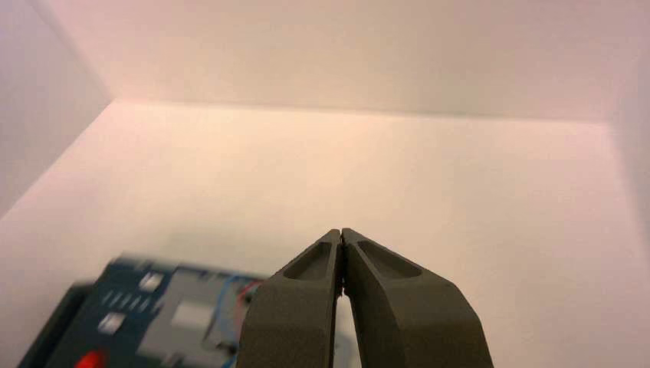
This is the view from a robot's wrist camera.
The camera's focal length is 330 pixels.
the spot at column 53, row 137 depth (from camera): 74 cm.
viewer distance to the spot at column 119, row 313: 41 cm.
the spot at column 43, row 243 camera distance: 60 cm.
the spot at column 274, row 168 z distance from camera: 62 cm.
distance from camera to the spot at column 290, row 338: 7 cm.
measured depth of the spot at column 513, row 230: 47 cm.
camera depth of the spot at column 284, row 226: 54 cm.
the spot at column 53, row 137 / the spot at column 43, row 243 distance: 28 cm.
